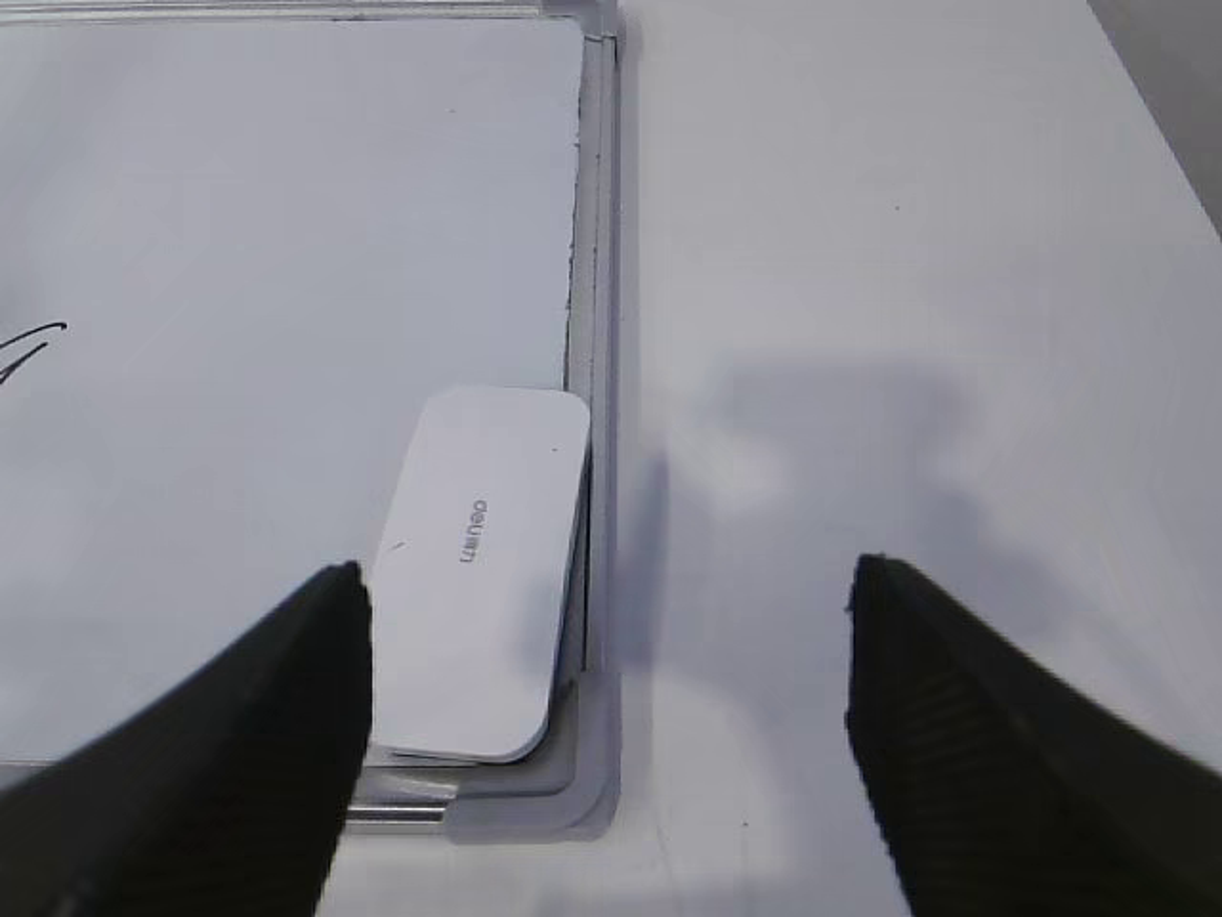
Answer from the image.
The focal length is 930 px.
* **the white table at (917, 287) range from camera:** 41.1cm
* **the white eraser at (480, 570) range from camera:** 29.5cm
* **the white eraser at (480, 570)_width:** 6.3cm
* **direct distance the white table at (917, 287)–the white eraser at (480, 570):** 23.5cm
